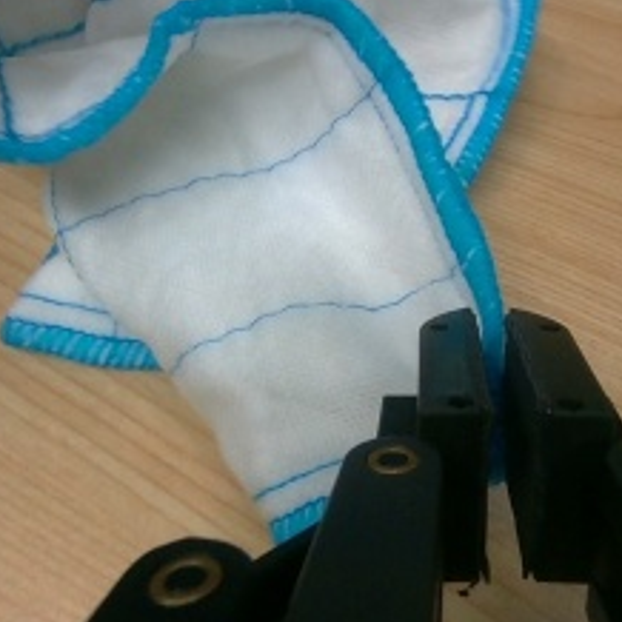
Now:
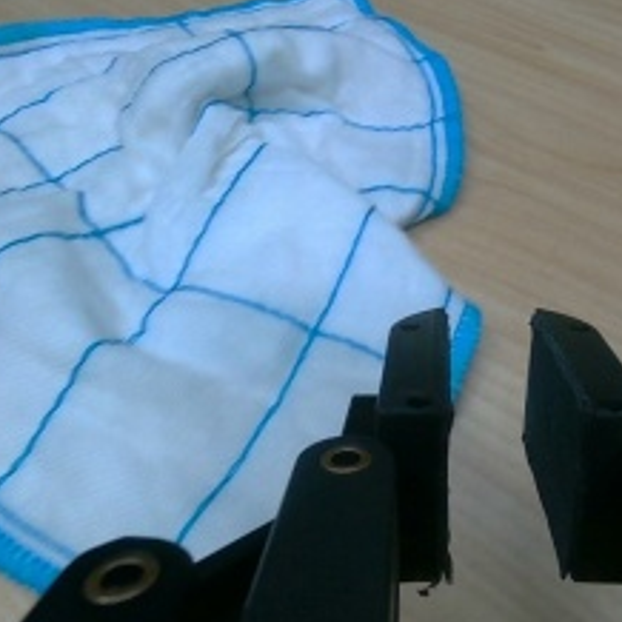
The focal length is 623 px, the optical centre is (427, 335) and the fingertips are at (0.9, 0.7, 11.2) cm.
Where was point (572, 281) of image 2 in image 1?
[560, 265]
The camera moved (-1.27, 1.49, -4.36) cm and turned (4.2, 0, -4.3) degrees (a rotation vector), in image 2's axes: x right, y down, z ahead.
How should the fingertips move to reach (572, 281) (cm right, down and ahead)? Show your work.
In image 1: (560, 265)
Lens distortion: small
Without the rotation = (560, 265) rotated by (-4.2, 0, 4.3) degrees = (562, 321)
Disparity in y = 321 - 281 = 40 px
Pixels from centre = 321 - 335 = -14 px
Depth = (focal length × move down - pixels from centre × move ahead) / disparity = (623 × 1.49 - (-14) × (-4.36)) / 40 = (928.27 - 61.04) / 40 = 867.23 / 40 = 21.7 cm
Right of the camera = (x - centre x) × depth / focal length = (572 - 427) × 21.7 / 623 = 5.1 cm
Down from the camera = (y - centre y) × depth / focal length = (281 - 335) × 21.7 / 623 = -1.9 cm
From the fingertips = (right, down, depth) - fingertips = (5.1, -1.9, 21.7) - (0.9, 0.7, 11.2) = (4.2, -2.6, 10.5) cm
Between the fingers? no
